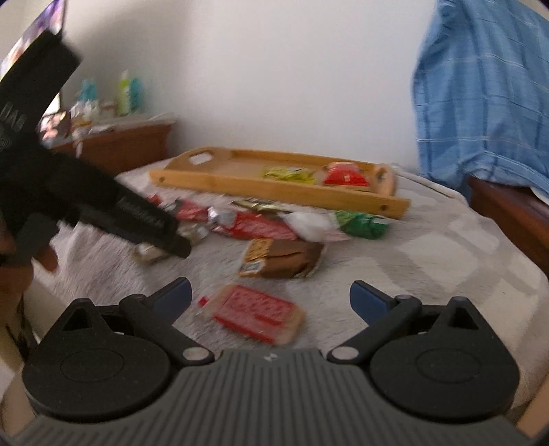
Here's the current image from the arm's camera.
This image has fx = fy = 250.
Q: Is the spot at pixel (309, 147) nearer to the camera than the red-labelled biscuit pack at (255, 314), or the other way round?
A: red-labelled biscuit pack at (255, 314)
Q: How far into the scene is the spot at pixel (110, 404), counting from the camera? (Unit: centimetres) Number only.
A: 3.3
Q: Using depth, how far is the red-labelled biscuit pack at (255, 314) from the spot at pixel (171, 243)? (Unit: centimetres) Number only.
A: 6.9
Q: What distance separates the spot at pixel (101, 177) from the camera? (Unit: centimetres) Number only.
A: 9.8
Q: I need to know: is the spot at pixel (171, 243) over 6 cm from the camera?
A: yes
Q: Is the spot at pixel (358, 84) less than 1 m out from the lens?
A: yes
